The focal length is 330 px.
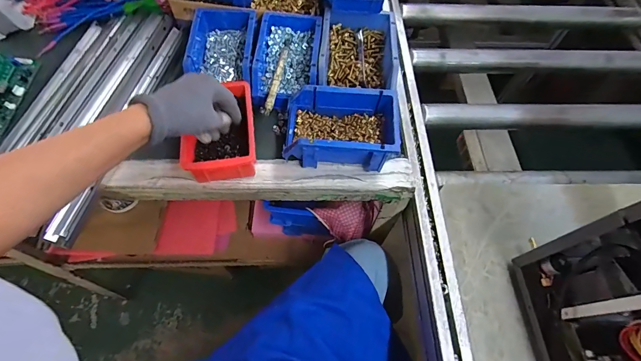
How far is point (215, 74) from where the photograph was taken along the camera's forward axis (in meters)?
0.544

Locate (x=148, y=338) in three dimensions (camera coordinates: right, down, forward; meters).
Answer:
(-0.554, 0.506, 1.058)

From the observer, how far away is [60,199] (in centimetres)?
30.5

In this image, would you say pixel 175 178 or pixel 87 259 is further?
pixel 87 259

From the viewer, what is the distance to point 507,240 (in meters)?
0.485

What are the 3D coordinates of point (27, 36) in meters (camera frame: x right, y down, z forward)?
(-0.530, -0.260, 0.596)

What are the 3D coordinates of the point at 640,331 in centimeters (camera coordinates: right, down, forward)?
(33.2, 15.7, 34.2)

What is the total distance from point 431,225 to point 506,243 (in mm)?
110

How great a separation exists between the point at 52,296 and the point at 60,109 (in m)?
0.964

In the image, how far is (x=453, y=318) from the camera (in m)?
0.434

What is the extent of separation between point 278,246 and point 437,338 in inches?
18.18

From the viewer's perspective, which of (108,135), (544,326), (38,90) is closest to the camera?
(108,135)

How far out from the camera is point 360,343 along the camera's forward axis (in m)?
0.517

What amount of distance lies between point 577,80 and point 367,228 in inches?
46.57

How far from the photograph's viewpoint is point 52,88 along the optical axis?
528 millimetres

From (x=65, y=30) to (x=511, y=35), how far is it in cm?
132.9

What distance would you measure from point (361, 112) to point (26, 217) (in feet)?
1.349

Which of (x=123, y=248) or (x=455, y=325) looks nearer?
(x=455, y=325)

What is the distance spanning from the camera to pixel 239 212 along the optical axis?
33.84 inches

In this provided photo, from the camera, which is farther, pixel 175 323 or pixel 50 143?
pixel 175 323

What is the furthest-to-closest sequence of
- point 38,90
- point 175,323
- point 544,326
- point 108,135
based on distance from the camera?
point 175,323, point 38,90, point 544,326, point 108,135

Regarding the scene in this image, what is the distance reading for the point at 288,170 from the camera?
0.498 meters

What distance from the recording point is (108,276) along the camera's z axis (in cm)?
110.9
